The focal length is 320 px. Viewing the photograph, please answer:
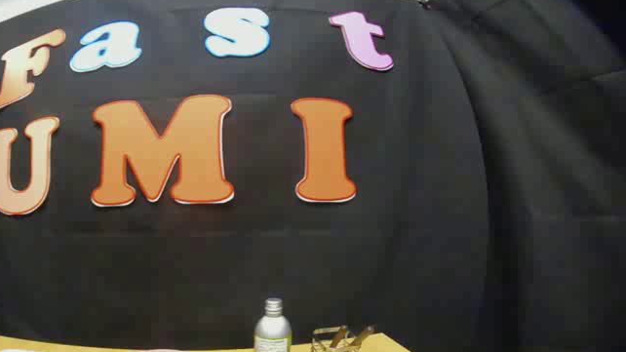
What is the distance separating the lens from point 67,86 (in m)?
0.708

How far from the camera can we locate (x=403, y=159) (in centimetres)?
85.7

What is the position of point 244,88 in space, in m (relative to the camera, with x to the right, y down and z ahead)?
(-0.161, -0.267, 0.798)

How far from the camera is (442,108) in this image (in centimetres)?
88.2

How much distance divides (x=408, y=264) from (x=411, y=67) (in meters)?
0.660

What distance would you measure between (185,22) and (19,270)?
0.993m

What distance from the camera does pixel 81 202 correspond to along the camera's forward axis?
66.2 cm

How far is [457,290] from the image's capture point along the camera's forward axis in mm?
812

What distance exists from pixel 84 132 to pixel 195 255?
0.494 meters

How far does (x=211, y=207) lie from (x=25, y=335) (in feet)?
2.582

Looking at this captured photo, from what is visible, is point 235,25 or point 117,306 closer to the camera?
point 117,306

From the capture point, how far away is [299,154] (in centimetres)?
79.8

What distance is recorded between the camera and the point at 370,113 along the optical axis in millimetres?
862

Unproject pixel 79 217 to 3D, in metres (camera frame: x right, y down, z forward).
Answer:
(-0.592, 0.101, 0.656)

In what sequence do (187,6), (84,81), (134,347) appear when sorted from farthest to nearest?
(187,6), (84,81), (134,347)

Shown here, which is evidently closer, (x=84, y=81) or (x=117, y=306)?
(x=117, y=306)

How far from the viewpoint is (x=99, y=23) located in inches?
29.92

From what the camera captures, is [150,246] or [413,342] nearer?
[150,246]

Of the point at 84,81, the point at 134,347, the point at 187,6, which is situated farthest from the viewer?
the point at 187,6

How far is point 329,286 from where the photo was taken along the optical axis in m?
0.765

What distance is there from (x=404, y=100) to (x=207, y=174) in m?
0.601

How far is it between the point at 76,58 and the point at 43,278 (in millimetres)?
783

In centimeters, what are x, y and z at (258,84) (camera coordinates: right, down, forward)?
(-12.4, -28.0, 80.8)
